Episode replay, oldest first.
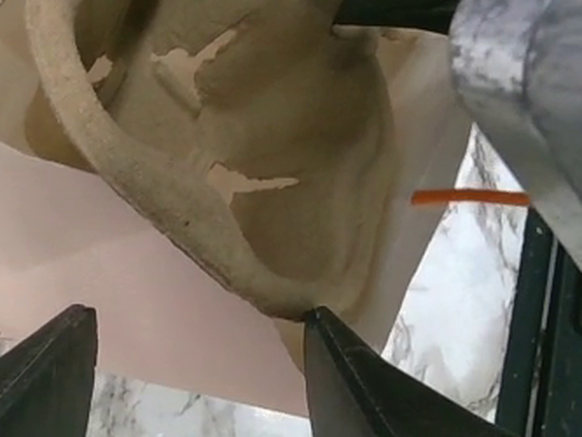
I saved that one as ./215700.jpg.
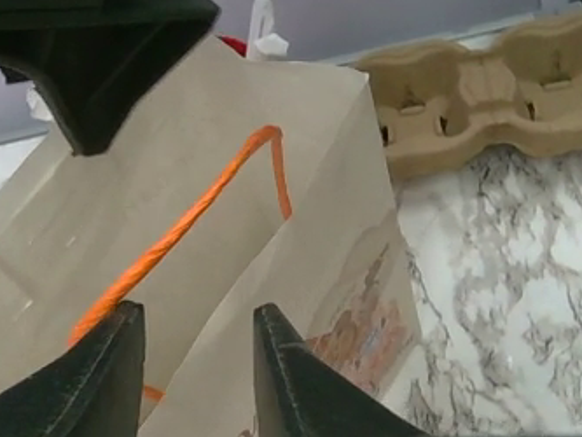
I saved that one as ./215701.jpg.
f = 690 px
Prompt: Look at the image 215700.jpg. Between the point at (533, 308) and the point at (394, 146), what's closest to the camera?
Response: The point at (394, 146)

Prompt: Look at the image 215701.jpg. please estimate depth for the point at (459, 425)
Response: 17.8 inches

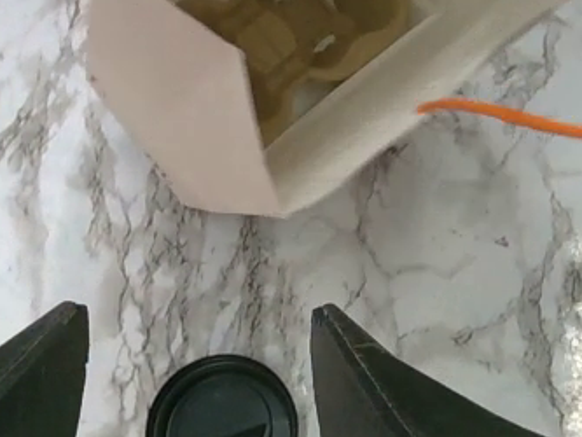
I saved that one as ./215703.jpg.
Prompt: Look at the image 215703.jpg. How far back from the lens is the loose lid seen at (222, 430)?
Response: 16.2 inches

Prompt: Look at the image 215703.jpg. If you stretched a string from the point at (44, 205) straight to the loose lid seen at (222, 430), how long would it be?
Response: 8.6 inches

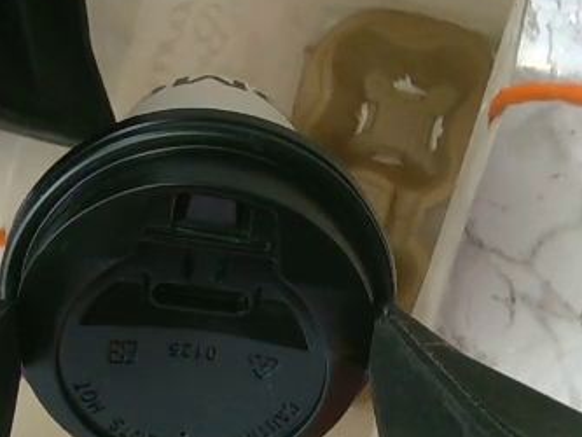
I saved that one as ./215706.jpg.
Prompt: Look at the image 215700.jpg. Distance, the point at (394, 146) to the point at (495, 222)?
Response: 12.8 inches

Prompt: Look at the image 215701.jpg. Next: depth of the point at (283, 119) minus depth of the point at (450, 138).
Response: -7.9 inches

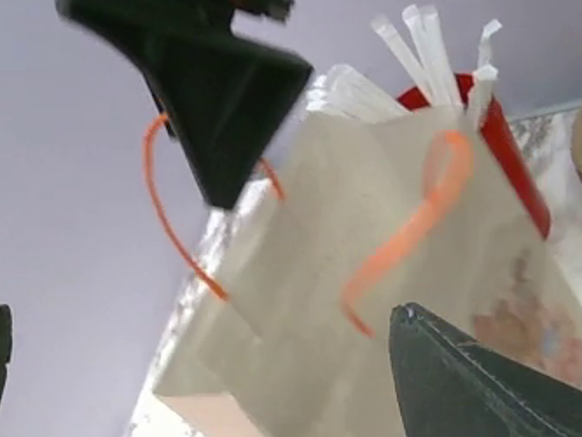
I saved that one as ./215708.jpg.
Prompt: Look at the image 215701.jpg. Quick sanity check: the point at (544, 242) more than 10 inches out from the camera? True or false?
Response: True

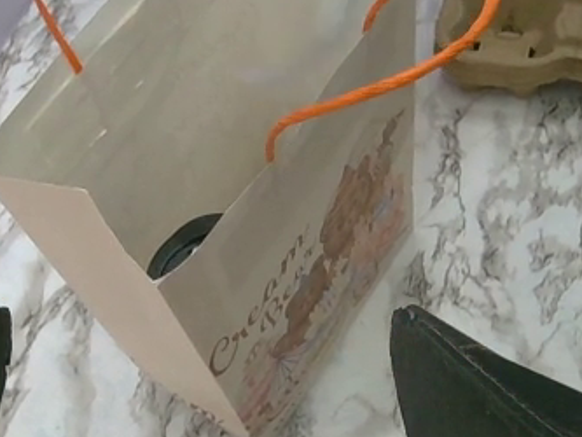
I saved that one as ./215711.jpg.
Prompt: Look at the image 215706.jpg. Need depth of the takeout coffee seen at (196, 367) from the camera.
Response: 5.6 inches

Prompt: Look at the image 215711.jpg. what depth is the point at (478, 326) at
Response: 19.6 inches

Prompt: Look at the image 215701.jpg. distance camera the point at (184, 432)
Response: 9.4 inches

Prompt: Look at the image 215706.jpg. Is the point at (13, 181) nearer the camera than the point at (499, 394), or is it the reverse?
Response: The point at (499, 394)

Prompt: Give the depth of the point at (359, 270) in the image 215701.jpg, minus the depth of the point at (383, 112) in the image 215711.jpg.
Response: -2.2 inches

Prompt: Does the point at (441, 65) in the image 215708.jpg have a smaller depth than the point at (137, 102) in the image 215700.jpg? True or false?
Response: False

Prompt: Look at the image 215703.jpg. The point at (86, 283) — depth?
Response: 18.4 inches

